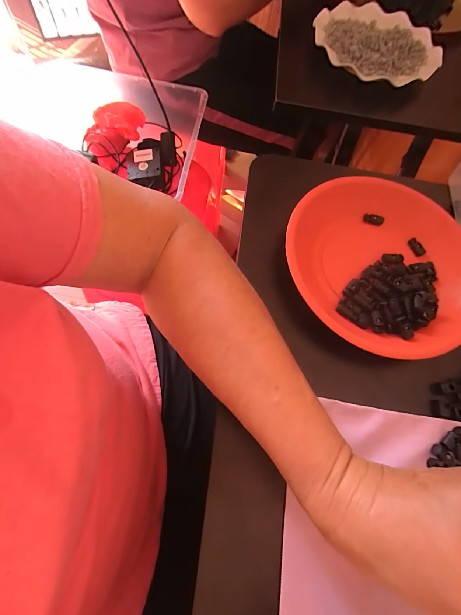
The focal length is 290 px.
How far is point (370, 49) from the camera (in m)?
0.418
